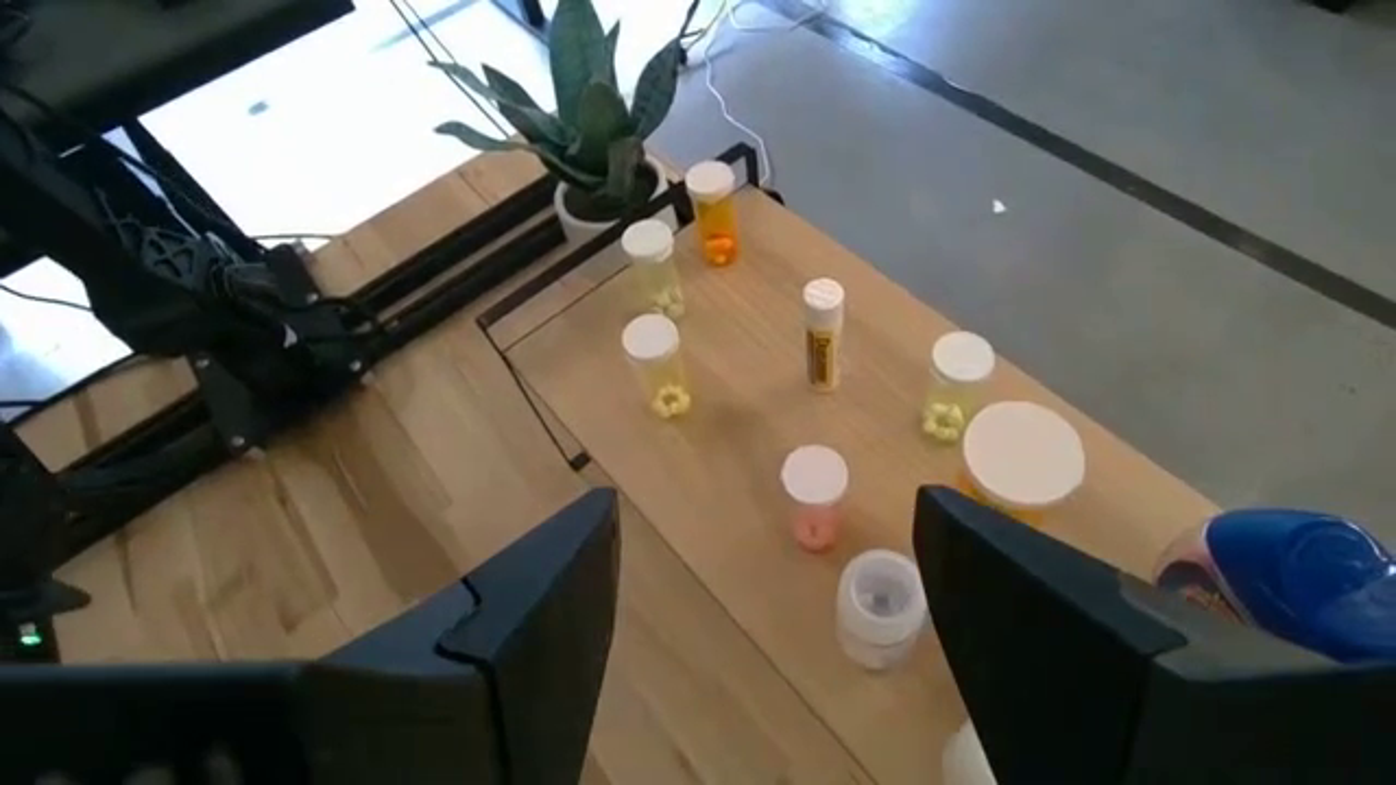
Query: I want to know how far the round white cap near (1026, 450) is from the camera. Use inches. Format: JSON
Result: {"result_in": 10.8}
